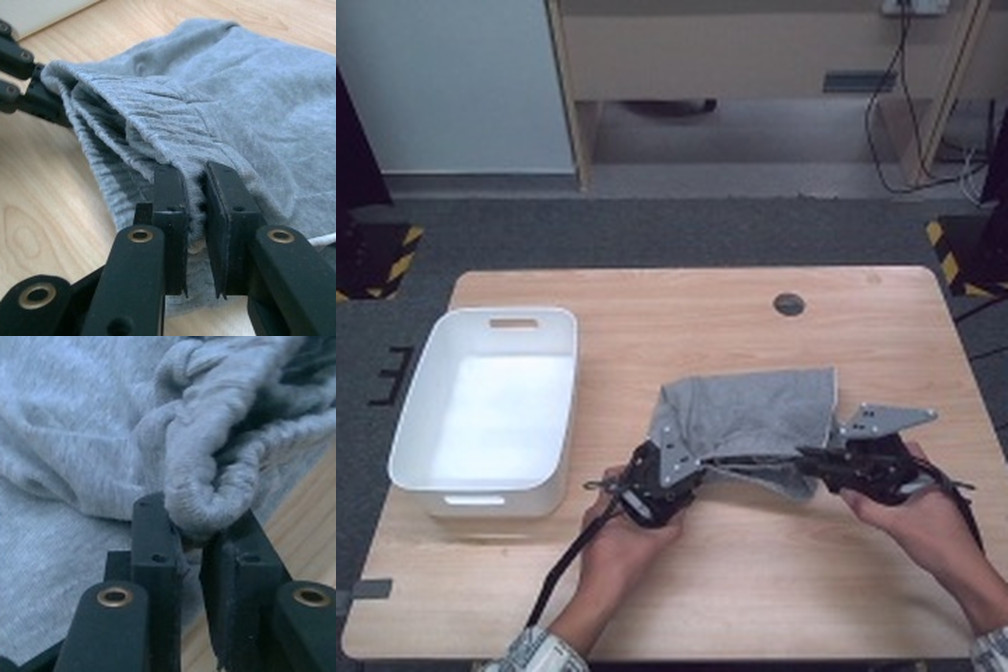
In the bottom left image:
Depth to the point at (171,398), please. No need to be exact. Around 11 cm.
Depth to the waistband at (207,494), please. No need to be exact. Around 9 cm.
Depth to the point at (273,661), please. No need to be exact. Around 8 cm.
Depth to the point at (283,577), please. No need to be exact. Around 8 cm.
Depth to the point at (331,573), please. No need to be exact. Around 13 cm.
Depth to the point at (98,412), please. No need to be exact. Around 12 cm.
